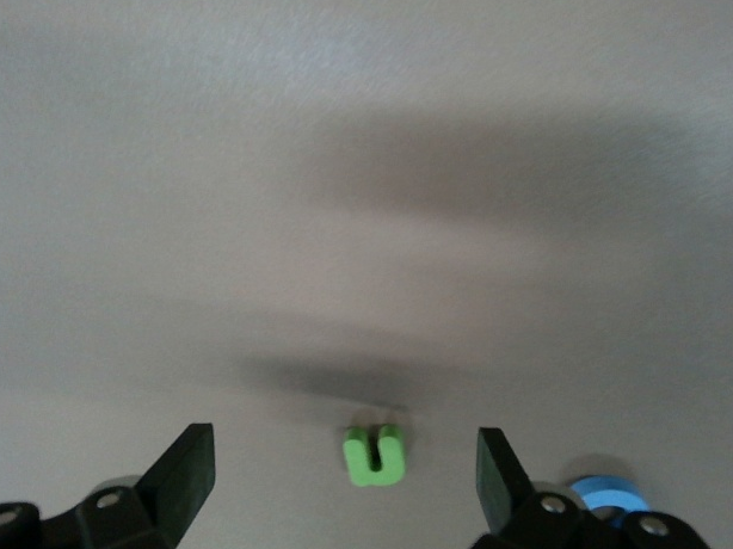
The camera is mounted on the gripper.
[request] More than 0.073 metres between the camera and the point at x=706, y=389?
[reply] Yes
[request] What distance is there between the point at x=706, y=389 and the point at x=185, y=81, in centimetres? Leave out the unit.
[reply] 21.9
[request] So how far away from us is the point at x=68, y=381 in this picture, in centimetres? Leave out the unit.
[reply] 20.4
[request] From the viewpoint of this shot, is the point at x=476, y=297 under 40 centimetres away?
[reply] Yes
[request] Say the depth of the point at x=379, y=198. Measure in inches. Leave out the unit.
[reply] 6.4
